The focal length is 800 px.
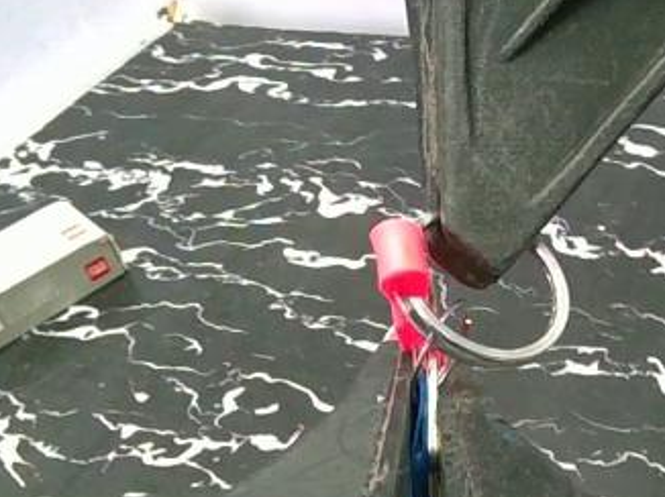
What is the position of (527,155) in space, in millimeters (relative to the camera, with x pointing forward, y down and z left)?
(129, -15, -32)

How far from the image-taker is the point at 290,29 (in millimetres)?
739

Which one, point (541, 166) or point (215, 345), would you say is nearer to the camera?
point (541, 166)

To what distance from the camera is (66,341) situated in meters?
0.457

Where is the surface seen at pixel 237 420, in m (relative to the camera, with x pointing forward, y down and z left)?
(0.386, 0.082, 0.044)

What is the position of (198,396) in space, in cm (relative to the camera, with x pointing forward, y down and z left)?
(40.4, 7.3, 6.5)

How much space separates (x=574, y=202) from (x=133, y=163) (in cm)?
31.6

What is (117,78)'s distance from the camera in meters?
0.719

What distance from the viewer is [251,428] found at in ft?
1.250

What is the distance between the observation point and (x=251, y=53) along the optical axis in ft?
2.336

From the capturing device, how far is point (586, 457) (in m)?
0.329

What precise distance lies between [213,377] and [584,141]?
311 mm

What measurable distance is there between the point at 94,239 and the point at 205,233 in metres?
0.069

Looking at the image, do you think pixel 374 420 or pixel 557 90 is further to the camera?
pixel 557 90

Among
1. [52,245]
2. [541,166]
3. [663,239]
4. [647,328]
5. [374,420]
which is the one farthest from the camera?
[52,245]

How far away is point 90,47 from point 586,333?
539 millimetres

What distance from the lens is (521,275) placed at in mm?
426

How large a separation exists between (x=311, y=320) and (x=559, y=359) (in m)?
0.133

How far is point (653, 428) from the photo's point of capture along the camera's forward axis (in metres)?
0.333

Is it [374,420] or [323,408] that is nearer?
[374,420]

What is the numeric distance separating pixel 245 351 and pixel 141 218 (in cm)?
15.8

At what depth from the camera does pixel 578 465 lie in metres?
0.327

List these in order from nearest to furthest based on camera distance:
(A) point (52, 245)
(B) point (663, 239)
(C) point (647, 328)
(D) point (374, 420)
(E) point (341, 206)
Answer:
(D) point (374, 420), (C) point (647, 328), (B) point (663, 239), (A) point (52, 245), (E) point (341, 206)
